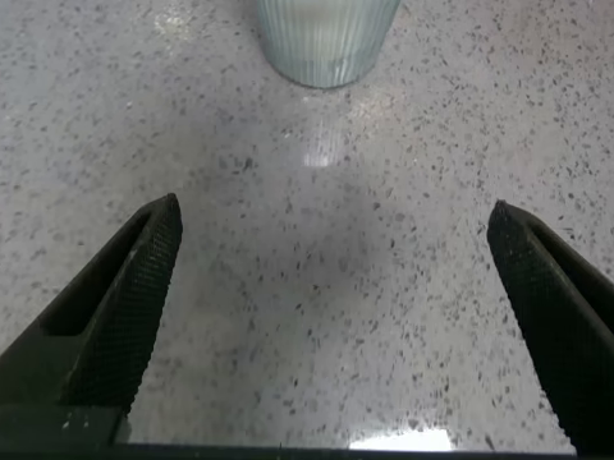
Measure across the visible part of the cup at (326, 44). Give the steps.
Real size ≈ 6.7 cm
Opposite edges: (260, 44), (383, 44)
Apparent size = 383 - 260 = 123 px
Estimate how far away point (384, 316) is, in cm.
21.4
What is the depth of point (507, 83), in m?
0.241
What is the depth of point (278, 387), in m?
0.207
